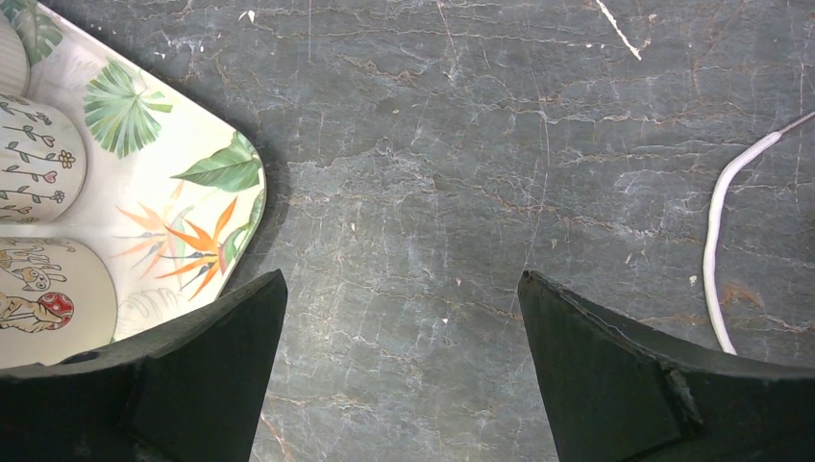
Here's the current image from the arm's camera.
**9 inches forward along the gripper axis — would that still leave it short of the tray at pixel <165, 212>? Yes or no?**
No

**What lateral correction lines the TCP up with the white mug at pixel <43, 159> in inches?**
Left: 9 inches

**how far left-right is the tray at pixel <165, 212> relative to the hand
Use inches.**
Left: 6 inches

